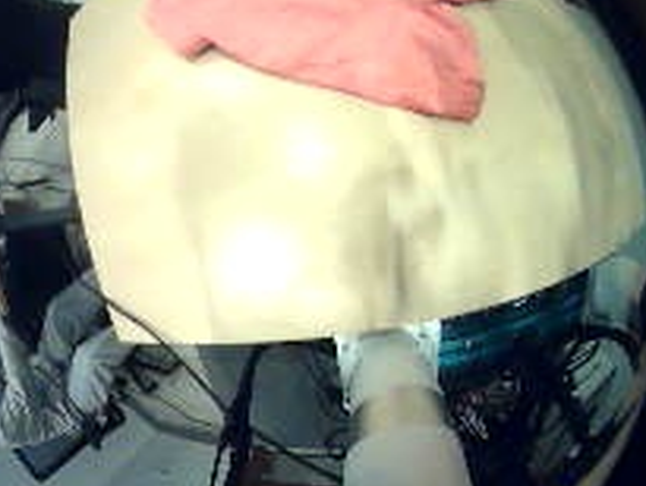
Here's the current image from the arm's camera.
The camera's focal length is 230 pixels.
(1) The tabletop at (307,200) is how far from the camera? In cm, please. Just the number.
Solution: 24.4
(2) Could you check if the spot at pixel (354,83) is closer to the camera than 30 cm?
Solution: Yes
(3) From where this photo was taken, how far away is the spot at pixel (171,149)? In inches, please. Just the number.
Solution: 9.5
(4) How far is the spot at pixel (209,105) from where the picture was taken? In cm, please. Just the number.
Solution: 23.1
